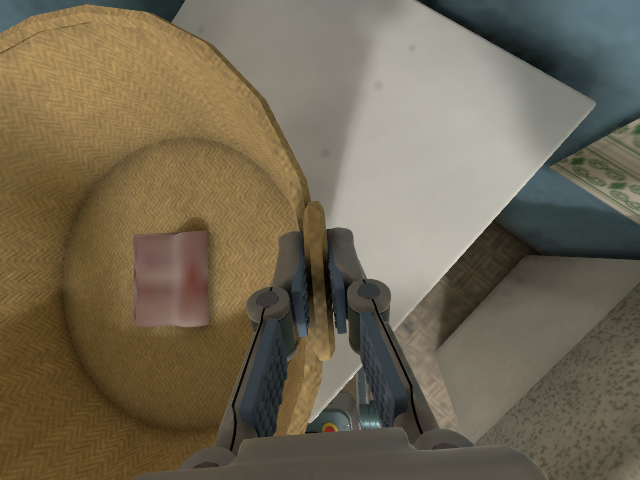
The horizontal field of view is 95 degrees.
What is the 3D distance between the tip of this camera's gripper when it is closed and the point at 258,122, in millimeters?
104

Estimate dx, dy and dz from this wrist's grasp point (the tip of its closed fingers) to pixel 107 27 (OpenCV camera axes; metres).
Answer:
(-0.163, -0.176, 0.092)

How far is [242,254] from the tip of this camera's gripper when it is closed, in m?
0.214

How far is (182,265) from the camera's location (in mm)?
332

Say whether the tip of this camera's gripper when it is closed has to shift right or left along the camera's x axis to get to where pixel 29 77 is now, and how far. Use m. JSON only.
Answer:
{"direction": "left", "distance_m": 0.269}

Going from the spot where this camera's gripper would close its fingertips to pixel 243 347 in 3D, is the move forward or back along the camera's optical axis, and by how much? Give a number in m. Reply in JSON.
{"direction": "forward", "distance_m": 0.190}

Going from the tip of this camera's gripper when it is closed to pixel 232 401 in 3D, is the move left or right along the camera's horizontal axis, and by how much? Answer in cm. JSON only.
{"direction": "left", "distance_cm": 2.1}

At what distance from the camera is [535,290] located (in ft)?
2.767

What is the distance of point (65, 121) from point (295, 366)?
35.3cm

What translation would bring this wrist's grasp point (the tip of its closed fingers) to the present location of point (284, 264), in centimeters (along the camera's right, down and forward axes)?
(-1.3, -0.3, -1.7)

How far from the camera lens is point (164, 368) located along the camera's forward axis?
0.350 meters

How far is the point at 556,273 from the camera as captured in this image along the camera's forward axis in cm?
81.3

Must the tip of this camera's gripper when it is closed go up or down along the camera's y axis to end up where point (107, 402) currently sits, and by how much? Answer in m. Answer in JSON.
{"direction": "down", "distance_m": 0.187}

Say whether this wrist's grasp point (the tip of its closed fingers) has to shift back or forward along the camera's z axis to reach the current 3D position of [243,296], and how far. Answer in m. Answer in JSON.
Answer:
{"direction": "forward", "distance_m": 0.193}

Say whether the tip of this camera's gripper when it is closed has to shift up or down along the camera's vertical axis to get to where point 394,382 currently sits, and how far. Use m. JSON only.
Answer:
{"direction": "down", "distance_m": 0.023}

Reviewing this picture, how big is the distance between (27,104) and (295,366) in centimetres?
36.6

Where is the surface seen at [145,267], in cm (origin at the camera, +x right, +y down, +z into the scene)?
(-21.2, 3.3, 35.9)

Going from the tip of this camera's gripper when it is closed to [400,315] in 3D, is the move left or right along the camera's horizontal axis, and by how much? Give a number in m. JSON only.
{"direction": "right", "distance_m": 0.108}

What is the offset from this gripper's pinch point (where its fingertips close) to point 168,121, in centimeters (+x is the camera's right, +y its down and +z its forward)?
(-17.0, -14.6, 19.7)

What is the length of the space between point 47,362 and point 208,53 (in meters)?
0.410
